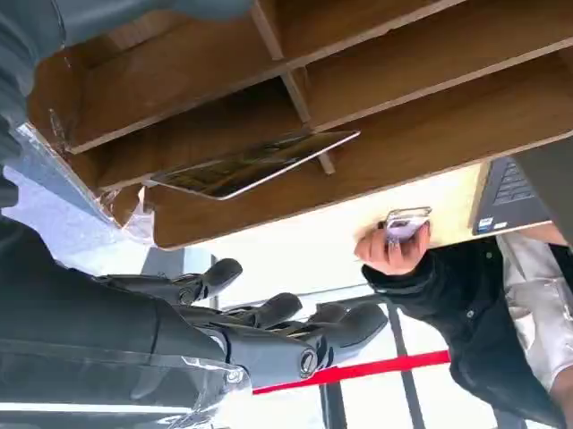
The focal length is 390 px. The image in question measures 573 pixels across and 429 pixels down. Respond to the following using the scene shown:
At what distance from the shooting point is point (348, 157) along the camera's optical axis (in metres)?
0.172

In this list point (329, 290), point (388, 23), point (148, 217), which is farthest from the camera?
point (329, 290)

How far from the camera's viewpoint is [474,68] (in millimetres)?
134

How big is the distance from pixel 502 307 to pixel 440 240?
0.223 m

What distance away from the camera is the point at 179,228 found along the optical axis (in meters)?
0.192

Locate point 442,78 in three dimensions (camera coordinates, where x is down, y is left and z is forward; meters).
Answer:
(-0.048, -0.055, 0.137)

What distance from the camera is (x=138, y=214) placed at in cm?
20.0

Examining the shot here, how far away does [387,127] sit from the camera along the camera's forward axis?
0.560 feet

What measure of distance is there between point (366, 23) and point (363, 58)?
2.6 cm

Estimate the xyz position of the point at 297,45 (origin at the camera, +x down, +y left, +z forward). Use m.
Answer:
(-0.060, -0.004, 0.137)

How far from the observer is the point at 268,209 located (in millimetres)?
177

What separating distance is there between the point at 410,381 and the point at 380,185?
3.280 metres

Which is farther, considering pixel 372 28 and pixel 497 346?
pixel 497 346

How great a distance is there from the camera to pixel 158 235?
0.195 meters

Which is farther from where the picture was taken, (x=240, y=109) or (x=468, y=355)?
(x=468, y=355)

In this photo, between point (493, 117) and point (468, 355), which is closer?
point (493, 117)

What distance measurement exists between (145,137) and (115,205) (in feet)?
0.122

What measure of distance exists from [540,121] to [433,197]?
33.9cm

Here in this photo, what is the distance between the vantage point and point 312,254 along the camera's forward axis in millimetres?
612

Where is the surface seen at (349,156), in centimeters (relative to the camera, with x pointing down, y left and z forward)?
(-2.6, -2.8, 17.2)

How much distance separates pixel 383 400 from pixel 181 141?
3.298m

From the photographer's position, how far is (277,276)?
2.249ft

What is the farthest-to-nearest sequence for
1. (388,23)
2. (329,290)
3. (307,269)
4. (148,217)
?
(329,290) > (307,269) > (148,217) > (388,23)
